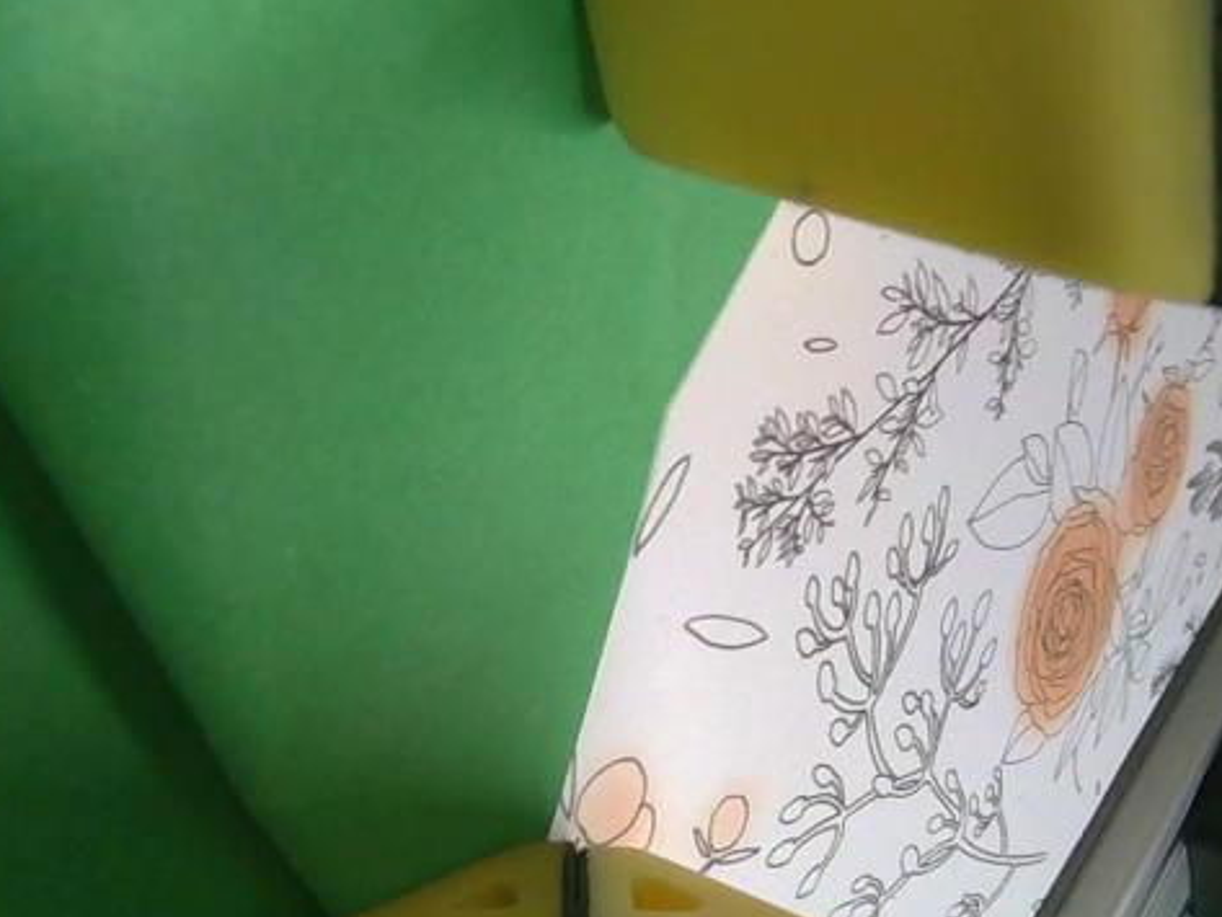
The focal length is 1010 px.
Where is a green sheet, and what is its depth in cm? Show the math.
Pixel: (334, 319)
Endpoints: (27, 434), (581, 103)
Span in the image = √((581 − 27)² + (434 − 103)²) = 645 px
True span ≈ 4.5 cm
Depth = focal length × true span ÷ span in the image = 1010 × 4.5 ÷ 645 = 7.0 cm
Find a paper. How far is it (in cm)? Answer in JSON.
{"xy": [962, 494], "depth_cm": 13.6}
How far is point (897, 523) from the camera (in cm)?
12.7
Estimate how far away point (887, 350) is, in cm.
11.8
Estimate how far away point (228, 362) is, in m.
0.063
